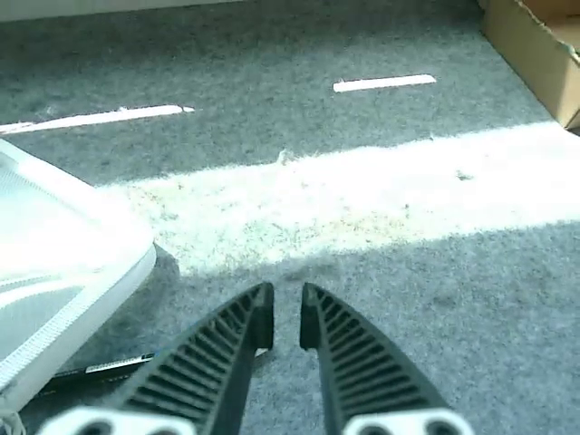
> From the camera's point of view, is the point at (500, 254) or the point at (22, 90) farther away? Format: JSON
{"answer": "point at (22, 90)"}
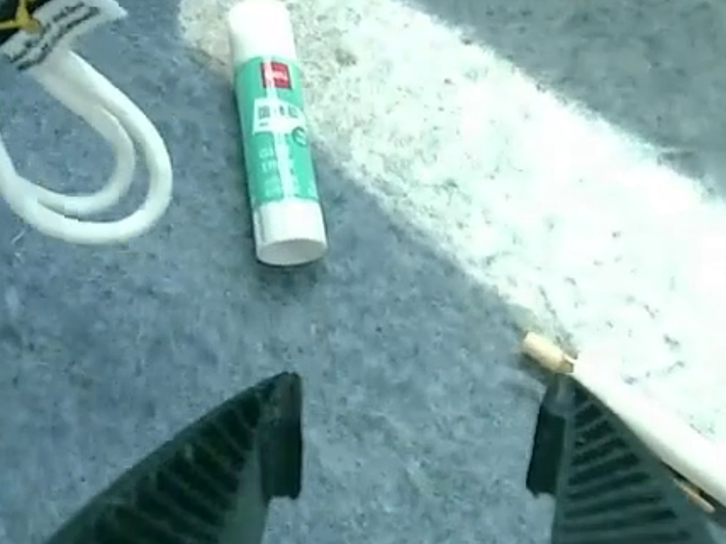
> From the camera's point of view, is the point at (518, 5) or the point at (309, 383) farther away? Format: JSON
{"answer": "point at (518, 5)"}
